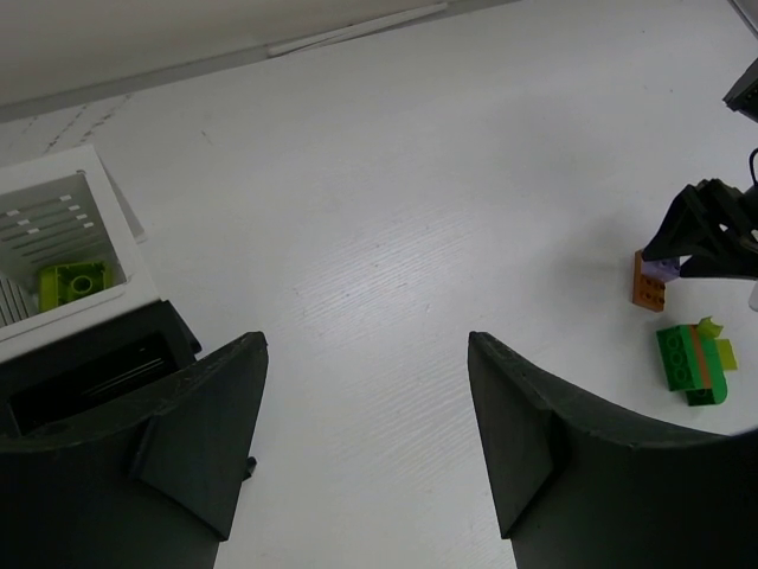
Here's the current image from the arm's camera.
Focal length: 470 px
To line up with the lilac brick at (665, 269), the gripper must shift right.
Along where the gripper points, the separation between its tips and the lilac brick at (665, 269) is 234 millimetres.
